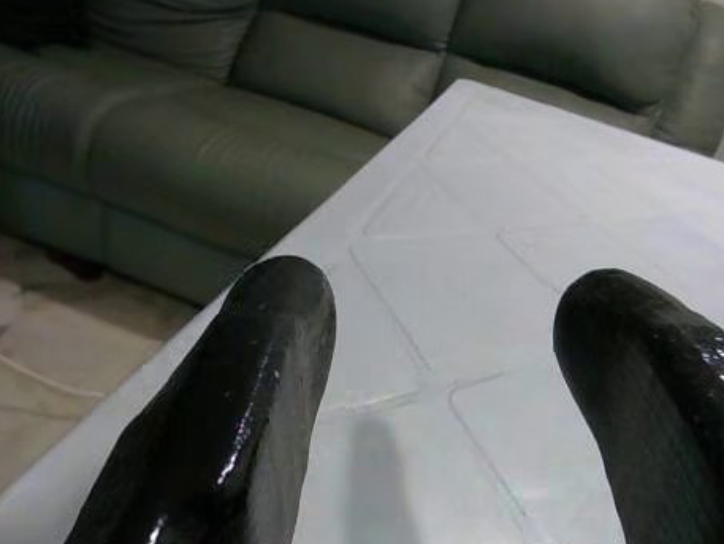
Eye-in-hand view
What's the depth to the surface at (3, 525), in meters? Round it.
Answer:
0.17
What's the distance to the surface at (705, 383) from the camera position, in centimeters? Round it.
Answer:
7
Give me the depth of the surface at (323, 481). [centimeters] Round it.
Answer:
21
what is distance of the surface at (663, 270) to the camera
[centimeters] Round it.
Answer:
43
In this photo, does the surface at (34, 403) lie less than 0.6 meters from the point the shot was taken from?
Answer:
no
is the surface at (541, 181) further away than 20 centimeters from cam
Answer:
yes
